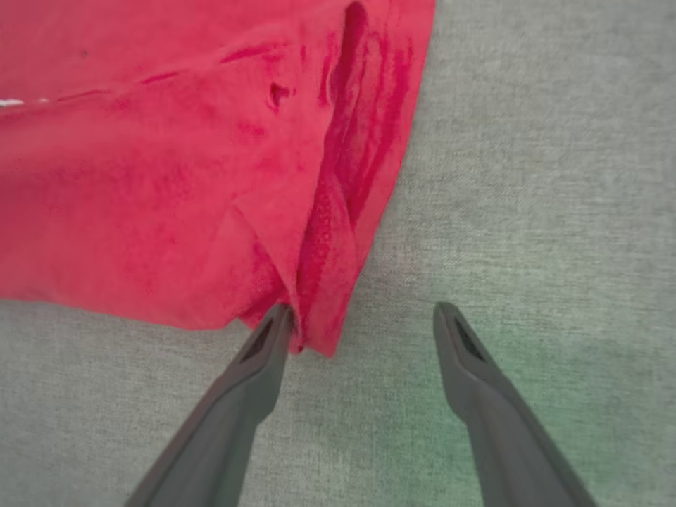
Operator: Tell me the distance from the viewpoint to point (250, 382). Answer in inches.
Robot: 3.1 inches
Operator: Along the viewing direction, how far away is point (13, 312), in inches?
Robot: 6.2 inches
Operator: Give me the direct distance from point (250, 382) to point (13, 312). Answer in inches.
Robot: 5.9 inches
Operator: How far apart, point to point, are point (652, 50) and point (466, 355), in inches?
Robot: 5.2 inches
